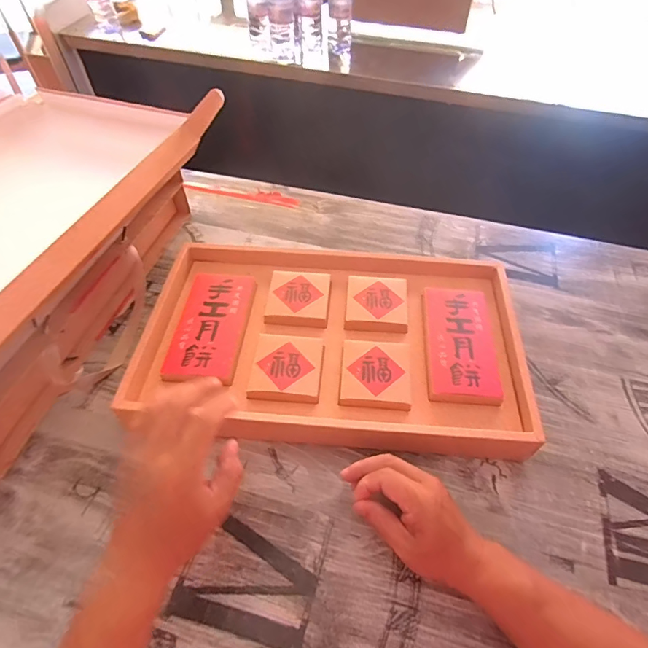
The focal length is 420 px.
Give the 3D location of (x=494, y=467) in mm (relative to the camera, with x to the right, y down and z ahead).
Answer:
(203, 170, 498)

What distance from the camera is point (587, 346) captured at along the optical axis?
600 millimetres

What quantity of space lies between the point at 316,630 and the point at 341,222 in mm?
597

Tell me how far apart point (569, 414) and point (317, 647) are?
0.40 m

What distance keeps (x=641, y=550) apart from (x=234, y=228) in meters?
0.73

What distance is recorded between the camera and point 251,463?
502 mm

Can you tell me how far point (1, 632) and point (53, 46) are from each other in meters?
1.30

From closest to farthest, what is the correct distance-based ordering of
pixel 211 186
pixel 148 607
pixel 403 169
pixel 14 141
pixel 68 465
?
pixel 148 607 < pixel 68 465 < pixel 14 141 < pixel 211 186 < pixel 403 169

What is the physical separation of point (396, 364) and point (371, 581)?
23.4 centimetres

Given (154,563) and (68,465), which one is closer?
(154,563)

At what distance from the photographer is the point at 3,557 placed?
449 mm

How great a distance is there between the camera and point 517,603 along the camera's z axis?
36.5 centimetres

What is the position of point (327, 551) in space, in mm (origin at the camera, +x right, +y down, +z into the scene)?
(4, 238, 447)

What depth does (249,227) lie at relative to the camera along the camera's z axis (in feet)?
2.51

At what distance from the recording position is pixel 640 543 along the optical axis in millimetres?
446

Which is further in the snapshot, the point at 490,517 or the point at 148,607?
the point at 490,517

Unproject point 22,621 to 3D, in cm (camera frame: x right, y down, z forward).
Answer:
(-28.6, 28.2, 41.5)

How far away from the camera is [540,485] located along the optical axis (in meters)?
0.48

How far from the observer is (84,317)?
606mm

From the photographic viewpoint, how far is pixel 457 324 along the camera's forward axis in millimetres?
562

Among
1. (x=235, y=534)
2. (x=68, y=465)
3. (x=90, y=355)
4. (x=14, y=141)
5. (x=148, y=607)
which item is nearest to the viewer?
(x=148, y=607)

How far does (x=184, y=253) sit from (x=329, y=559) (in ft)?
1.48

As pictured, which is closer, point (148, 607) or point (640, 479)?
point (148, 607)
